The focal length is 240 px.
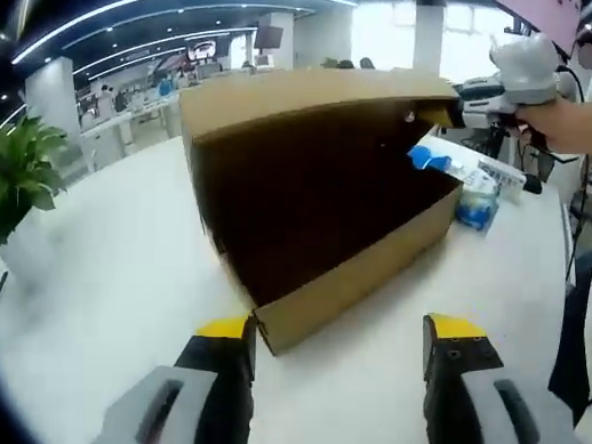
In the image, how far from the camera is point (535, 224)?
296mm

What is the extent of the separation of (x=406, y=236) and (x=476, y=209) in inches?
7.17

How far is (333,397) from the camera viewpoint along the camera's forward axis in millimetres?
165

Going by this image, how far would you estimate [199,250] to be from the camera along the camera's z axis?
32.7cm

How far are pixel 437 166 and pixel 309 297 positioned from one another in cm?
36.0

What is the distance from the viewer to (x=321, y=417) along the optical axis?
0.151m

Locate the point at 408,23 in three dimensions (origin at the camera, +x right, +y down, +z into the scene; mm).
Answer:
(1983, -3870, 3093)

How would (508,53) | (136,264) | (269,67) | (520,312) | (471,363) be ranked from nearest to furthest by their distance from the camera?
(471,363) → (508,53) → (520,312) → (136,264) → (269,67)

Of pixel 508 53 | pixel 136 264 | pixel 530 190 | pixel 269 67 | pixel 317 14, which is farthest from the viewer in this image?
pixel 317 14

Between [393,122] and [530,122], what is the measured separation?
0.642 ft

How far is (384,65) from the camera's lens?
3937 mm

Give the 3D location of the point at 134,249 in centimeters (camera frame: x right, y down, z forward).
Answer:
(-27.2, 4.7, 33.4)

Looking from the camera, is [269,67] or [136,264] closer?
[136,264]

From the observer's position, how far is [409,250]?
248 mm

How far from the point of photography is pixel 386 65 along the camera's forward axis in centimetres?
390.1

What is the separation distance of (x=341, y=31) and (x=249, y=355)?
20.212ft

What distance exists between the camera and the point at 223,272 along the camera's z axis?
0.960 feet

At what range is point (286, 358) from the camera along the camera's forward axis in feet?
0.656

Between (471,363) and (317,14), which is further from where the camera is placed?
(317,14)

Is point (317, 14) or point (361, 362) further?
point (317, 14)

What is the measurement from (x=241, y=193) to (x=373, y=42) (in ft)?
17.827

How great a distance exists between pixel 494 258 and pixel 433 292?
12.9cm

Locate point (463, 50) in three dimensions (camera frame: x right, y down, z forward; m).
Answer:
(2.725, -2.973, 2.588)
